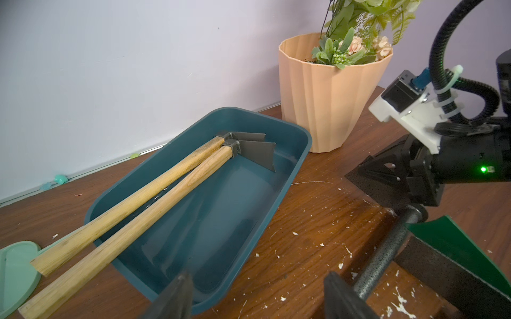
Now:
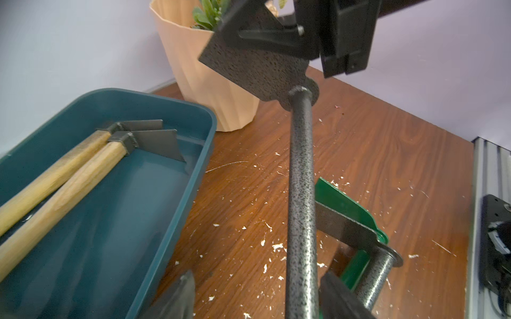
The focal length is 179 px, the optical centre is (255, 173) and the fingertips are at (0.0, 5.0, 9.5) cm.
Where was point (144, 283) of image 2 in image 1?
[241, 256]
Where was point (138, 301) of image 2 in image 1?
[235, 270]
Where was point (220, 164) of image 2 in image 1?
[305, 180]
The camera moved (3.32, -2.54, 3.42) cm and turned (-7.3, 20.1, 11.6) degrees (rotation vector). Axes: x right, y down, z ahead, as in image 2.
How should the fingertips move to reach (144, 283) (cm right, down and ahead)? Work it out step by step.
Same point in image 1: (241, 256)
Lens distortion: small
With the camera's turn undone = (241, 256) rotated by (7.3, -20.1, -11.6) degrees = (192, 242)
Disparity in x = 192 - 144 = 48 px
Pixels from centre = 192 - 255 = -63 px
Depth = (focal length · move right - pixels from centre · move ahead) / disparity = (179 · 3.32 - (-63) · 3.42) / 48 = (594.28 - (-215.46)) / 48 = 809.74 / 48 = 16.9 cm
Right of the camera ≈ -10.5 cm
Down from the camera ≈ 9.7 cm
Offset = (right, down, depth) - fingertips = (-10.5, 9.7, 16.9) - (0.0, 5.0, 9.5) = (-10.5, 4.7, 7.4) cm
Between the fingers? no
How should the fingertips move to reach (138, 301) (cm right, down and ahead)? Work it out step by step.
Same point in image 1: (235, 270)
Lens distortion: small
With the camera's turn undone = (235, 270) rotated by (7.3, -20.1, -11.6) degrees = (189, 257)
Disparity in x = 189 - 138 = 51 px
Pixels from centre = 189 - 255 = -66 px
Depth = (focal length · move right - pixels from centre · move ahead) / disparity = (179 · 3.32 - (-66) · 3.42) / 51 = (594.28 - (-225.72)) / 51 = 820 / 51 = 16.1 cm
Right of the camera ≈ -10.6 cm
Down from the camera ≈ 10.8 cm
Offset = (right, down, depth) - fingertips = (-10.6, 10.8, 16.1) - (0.0, 5.0, 9.5) = (-10.6, 5.8, 6.6) cm
Between the fingers? no
